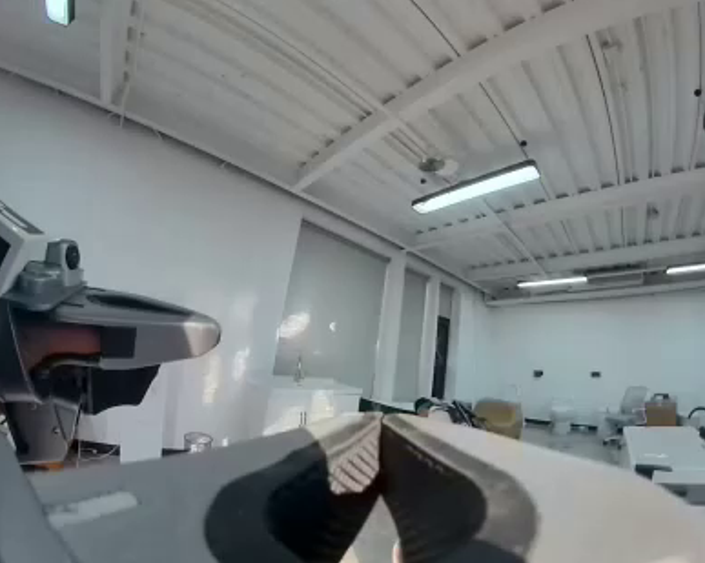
Input: depth of the spot at pixel <199, 385>
Round it. Write numbers in words.
Output: two hundred thirty-nine centimetres
Input: Estimate the distance between the camera and the spot at pixel <547, 316>. Round it. Write numbers in words.
Output: five hundred nine centimetres
Input: Guess how far the spot at pixel <275, 372> is from the lens. Round it. Write numbers in words.
Output: three hundred four centimetres
